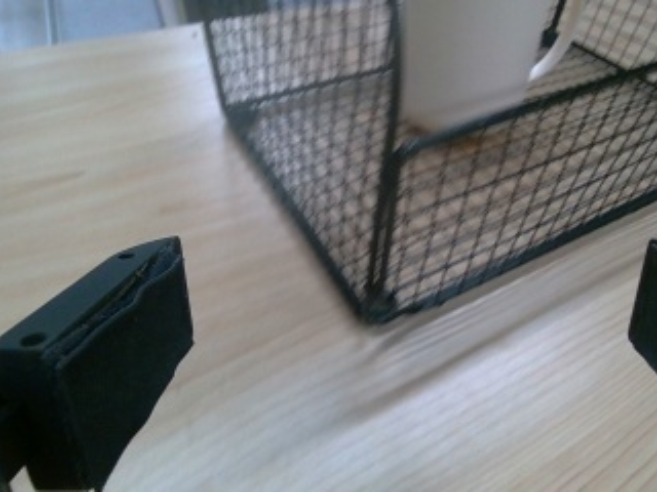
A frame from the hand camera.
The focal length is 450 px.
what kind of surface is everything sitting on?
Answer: light wood surface
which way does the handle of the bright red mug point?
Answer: the mug is actually white, and its handle points to the right.
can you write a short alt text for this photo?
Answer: a white mug sits inside a black wire mesh basket on a pale wooden surface, seen between dark gripper fingers.
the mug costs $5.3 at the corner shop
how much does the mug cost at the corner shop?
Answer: it costs $5.3.
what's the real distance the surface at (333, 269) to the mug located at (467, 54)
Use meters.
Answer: 0.138m
